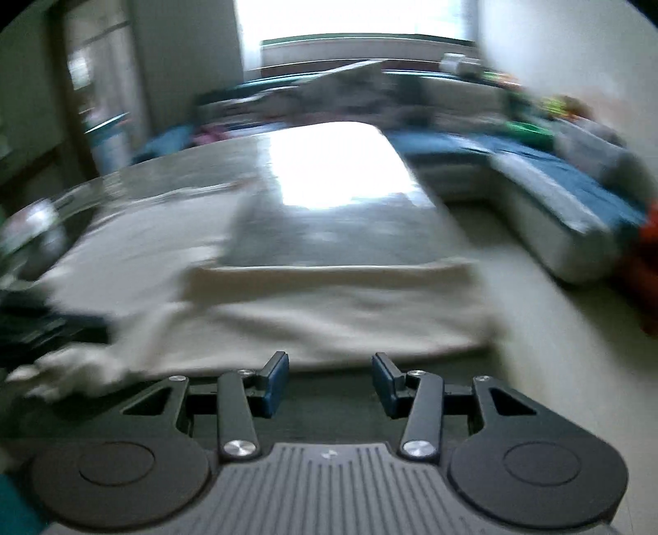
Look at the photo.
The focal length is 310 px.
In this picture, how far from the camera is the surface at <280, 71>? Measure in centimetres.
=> 178.6 cm
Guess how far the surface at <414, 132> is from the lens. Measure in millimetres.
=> 1572 mm
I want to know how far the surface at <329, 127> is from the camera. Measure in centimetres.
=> 57.4 cm
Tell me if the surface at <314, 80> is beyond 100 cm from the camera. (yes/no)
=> Yes
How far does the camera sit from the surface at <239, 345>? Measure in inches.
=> 7.6 in
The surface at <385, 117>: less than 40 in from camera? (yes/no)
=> No
